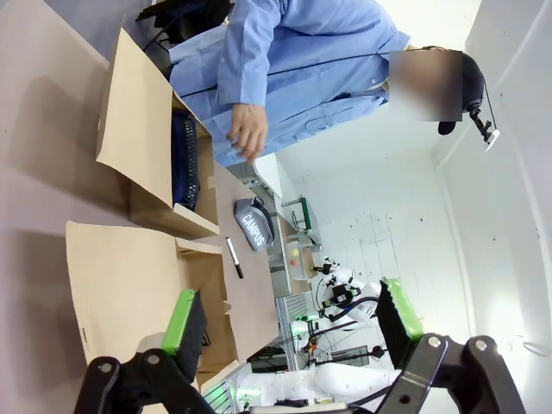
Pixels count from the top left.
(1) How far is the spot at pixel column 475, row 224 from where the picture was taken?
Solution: 111.4 inches
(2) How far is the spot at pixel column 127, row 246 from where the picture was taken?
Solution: 13.4 inches
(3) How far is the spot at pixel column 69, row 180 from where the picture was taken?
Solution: 14.1 inches
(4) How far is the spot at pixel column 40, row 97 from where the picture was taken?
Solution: 12.3 inches
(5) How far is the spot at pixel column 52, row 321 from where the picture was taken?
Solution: 11.1 inches
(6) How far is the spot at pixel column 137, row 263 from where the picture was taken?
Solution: 13.8 inches
